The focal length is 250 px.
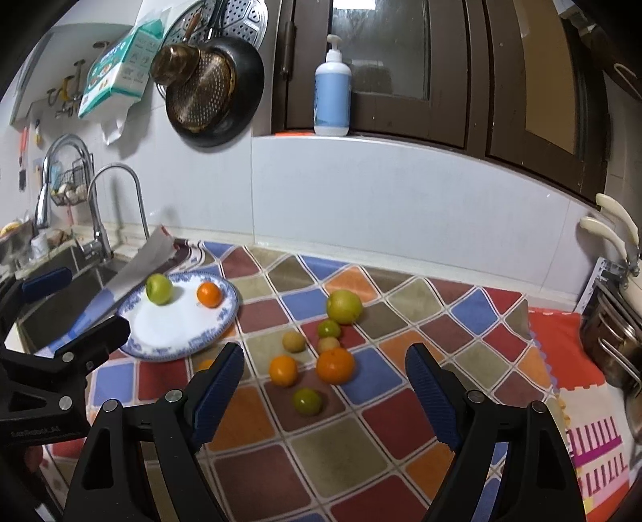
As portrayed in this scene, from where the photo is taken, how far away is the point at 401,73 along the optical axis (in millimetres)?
314

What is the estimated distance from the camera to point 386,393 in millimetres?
247

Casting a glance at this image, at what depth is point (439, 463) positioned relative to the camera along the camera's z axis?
0.167 metres

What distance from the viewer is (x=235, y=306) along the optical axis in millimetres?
344

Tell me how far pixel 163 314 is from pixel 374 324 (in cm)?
32.7

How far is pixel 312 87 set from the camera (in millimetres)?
359

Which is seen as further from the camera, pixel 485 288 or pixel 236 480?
pixel 485 288

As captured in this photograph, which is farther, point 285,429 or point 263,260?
point 263,260

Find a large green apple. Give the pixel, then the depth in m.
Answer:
(344, 307), 0.323 m

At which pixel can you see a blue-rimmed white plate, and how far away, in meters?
(161, 341), 0.278 meters

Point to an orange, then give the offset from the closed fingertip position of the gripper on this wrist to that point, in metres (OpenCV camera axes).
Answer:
(209, 294), offset (-0.171, -0.010, 0.208)

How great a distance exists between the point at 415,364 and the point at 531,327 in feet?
1.358

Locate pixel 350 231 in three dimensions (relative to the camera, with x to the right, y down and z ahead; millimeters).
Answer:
(44, -75, 414)

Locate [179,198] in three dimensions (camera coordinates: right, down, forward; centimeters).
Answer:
(-32.4, -17.5, 46.4)

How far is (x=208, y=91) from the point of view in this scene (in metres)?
0.294

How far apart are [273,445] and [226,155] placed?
1.491 ft

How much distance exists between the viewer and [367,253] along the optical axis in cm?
42.3

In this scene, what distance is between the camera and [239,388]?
0.789 ft

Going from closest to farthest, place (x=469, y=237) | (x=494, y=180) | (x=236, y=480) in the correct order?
(x=236, y=480), (x=494, y=180), (x=469, y=237)

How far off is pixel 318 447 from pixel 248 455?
6.5 centimetres
